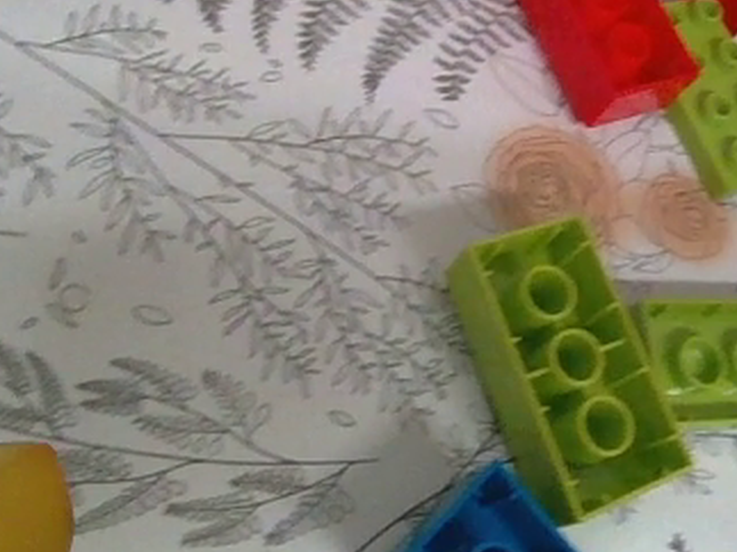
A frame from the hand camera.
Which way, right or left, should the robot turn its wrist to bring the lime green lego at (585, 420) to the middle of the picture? right
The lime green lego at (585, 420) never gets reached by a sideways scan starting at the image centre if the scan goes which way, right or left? left
